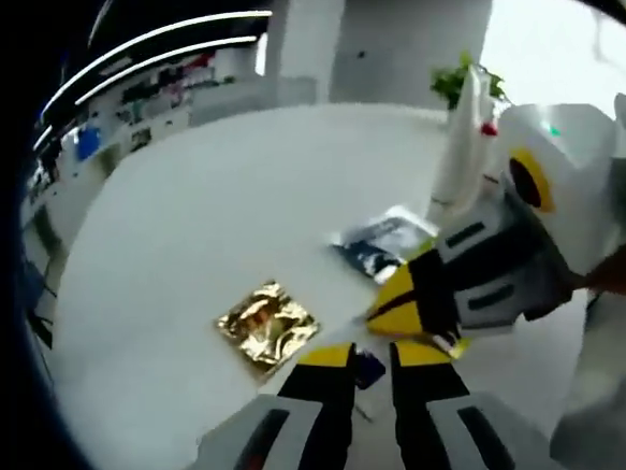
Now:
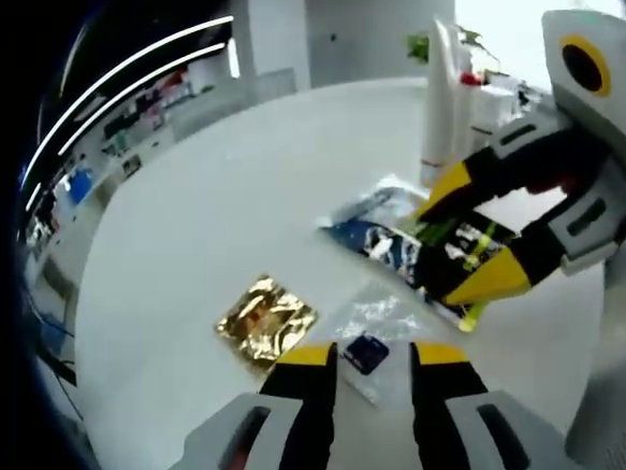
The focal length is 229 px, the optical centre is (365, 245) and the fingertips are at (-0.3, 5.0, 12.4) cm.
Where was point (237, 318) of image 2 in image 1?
[239, 318]
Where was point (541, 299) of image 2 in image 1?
[525, 337]
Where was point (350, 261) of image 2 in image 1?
[355, 282]
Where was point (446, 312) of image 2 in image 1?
[439, 340]
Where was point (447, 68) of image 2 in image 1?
[472, 116]
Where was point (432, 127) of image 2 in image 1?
[448, 169]
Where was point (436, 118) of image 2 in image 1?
[452, 161]
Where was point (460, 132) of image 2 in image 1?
[471, 177]
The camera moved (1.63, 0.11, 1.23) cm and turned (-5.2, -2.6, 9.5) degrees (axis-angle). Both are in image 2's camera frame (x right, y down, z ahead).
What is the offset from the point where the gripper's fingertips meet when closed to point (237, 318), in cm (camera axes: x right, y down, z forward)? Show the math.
Same point in image 1: (239, 318)
Lens distortion: too large to triangulate
Depth ≈ 14.7 cm
Right of the camera ≈ -9.7 cm
Down from the camera ≈ 5.5 cm
Offset = (right, down, depth) - fingertips = (-9.7, 5.5, 14.7) - (-0.3, 5.0, 12.4) = (-9.4, 0.5, 2.3) cm
Between the fingers? no
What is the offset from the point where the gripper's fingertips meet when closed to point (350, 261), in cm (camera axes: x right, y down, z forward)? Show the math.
Same point in image 1: (355, 282)
Lens distortion: small
Corrected for the turn = (355, 282) rotated by (5.2, 2.6, -9.5) degrees = (370, 261)
Disparity in x = 370 - 350 = 20 px
Pixels from centre = 370 - 365 = 5 px
Depth = (focal length · move right - pixels from centre · move ahead) / disparity = (229 · 1.63 - 5 · 1.23) / 20 = (373.27 - 6.15) / 20 = 367.12 / 20 = 18.4 cm
Right of the camera = (x - centre x) · depth / focal length = (350 - 365) · 18.4 / 229 = -1.2 cm
Down from the camera = (y - centre y) · depth / focal length = (261 - 245) · 18.4 / 229 = 1.3 cm
Offset = (right, down, depth) - fingertips = (-1.2, 1.3, 18.4) - (-0.3, 5.0, 12.4) = (-0.9, -3.7, 6.0) cm
Between the fingers? no
